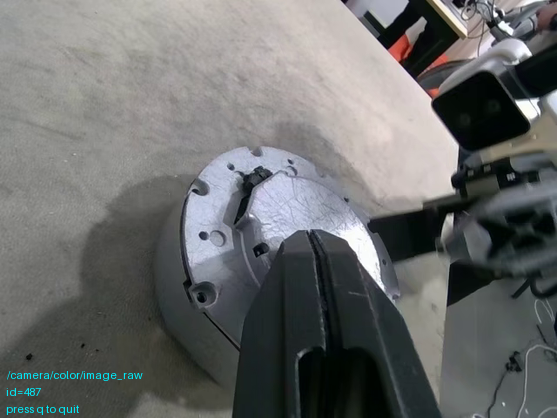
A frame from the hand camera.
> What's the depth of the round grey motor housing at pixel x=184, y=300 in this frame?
~10.0 centimeters
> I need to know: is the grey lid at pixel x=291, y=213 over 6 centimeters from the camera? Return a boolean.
true
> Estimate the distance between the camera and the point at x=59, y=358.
~9.3 centimeters
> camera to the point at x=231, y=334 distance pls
~9.4 centimeters
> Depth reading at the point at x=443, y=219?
~17.2 centimeters
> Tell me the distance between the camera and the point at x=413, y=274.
~22.7 centimeters
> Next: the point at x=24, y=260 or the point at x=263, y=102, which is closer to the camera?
the point at x=24, y=260
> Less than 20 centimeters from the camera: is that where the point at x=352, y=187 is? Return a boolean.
false
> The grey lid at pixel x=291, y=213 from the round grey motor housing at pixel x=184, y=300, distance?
~4.7 centimeters
